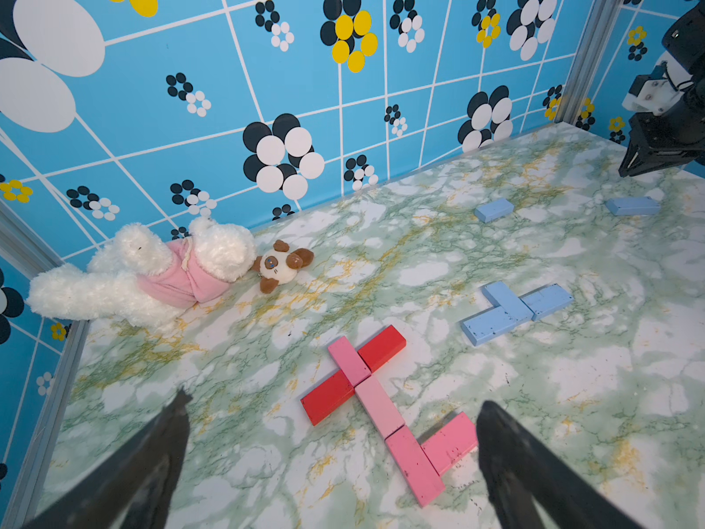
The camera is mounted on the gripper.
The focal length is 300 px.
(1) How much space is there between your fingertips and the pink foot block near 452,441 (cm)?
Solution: It's 28.9 centimeters.
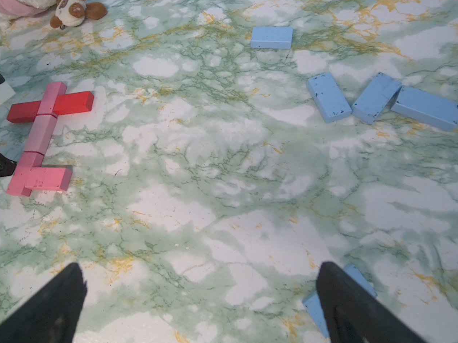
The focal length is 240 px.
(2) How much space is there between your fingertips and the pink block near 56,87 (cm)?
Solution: It's 42.1 centimeters.
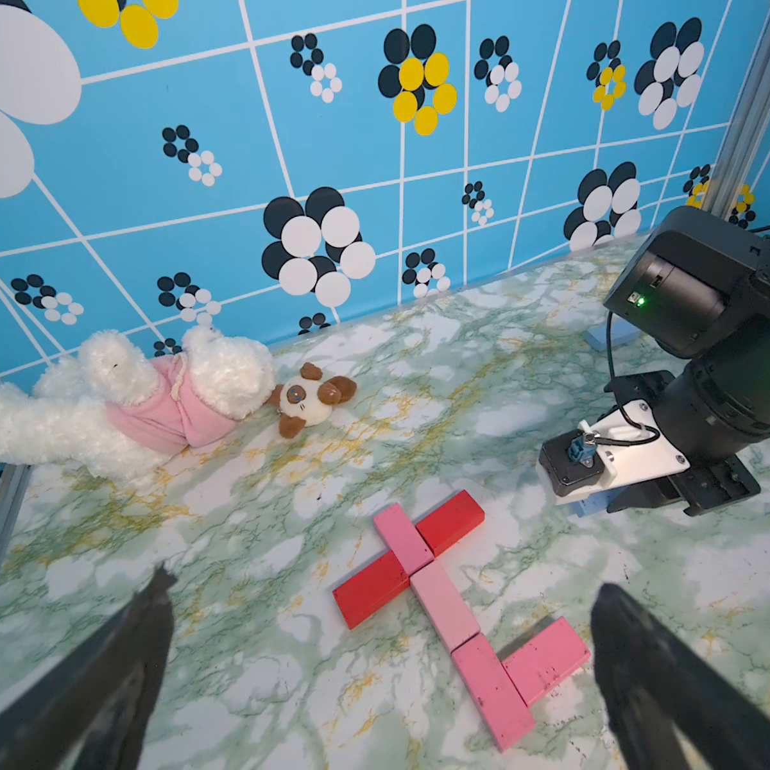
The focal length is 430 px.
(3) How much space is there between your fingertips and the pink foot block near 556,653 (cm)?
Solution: It's 30.5 centimeters.
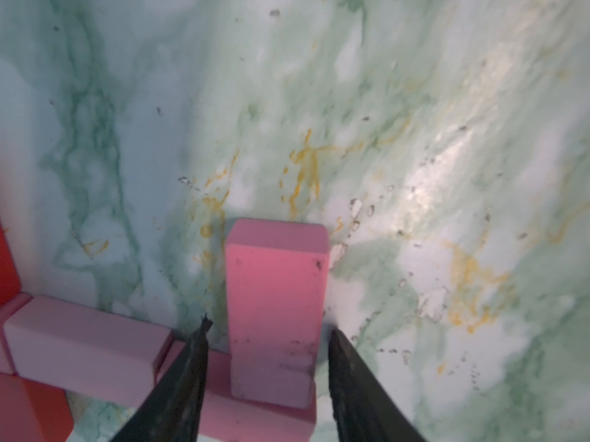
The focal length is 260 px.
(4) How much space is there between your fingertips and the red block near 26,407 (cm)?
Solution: It's 11.5 centimeters.
